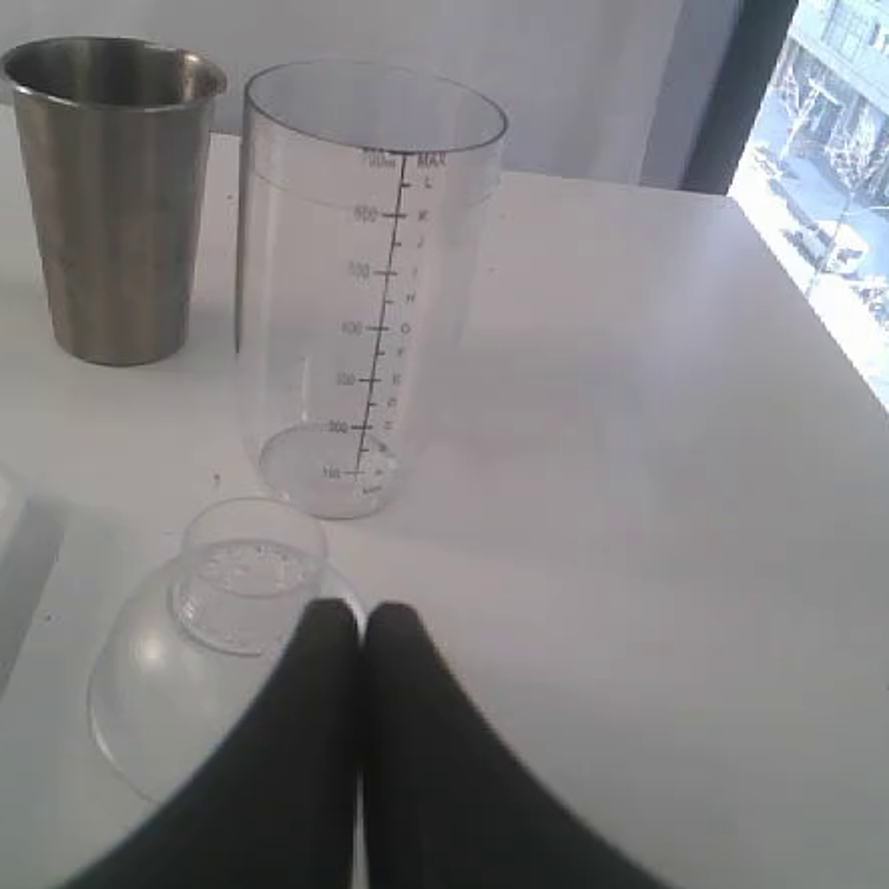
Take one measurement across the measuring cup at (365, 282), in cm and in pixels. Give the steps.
True size ≈ 16.6 cm
Endpoints: (350, 516), (379, 66)
Size in pixels = √((379 − 350)² + (516 − 66)²) = 451 px
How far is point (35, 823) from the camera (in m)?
0.272
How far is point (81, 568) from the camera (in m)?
0.352
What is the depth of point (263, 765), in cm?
8.4
